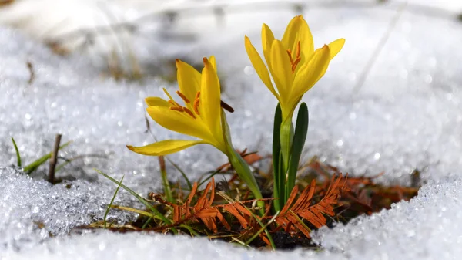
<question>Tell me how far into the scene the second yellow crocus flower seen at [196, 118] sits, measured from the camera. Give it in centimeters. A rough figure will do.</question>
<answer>About 43 centimeters.</answer>
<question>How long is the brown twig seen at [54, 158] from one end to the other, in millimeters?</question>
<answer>About 34 millimeters.</answer>
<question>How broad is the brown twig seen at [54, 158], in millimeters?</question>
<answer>About 5 millimeters.</answer>
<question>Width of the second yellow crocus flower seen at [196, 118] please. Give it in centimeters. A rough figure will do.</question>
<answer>About 6 centimeters.</answer>
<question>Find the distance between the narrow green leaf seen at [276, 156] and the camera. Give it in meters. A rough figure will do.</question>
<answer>About 0.46 meters.</answer>
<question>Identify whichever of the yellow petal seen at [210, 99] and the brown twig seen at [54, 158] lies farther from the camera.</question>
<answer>The brown twig.</answer>
